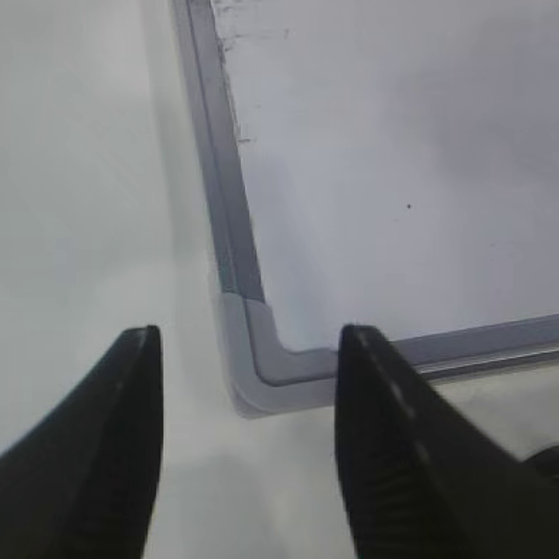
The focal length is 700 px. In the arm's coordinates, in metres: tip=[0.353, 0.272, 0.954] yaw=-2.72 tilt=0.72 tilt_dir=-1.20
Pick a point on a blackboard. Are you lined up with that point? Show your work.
Blackboard: pixel (453, 129)
Spot straight below the gripper: (227, 416)
Offset right in the image ≈ 0.099 m
Offset up in the image ≈ 0.122 m
Image right, in the arm's axes = (cos(yaw), sin(yaw)) = (cos(-2.72), sin(-2.72)) = (-0.912, -0.409)
Image up, in the arm's axes = (-sin(yaw), cos(yaw)) = (0.409, -0.912)
Move = offset right * image right + offset up * image up = 0.099 * (-0.912, -0.409) + 0.122 * (0.409, -0.912) = (-0.040, -0.152) m
New position = tip + move = (0.353, 0.272) + (-0.040, -0.152) = (0.313, 0.120) m
Distance to move = sqrt((-0.040)^2 + (-0.152)^2) = 0.157 m
Lined up (within 0.02 m)? 0.157 >= 0.02, so no
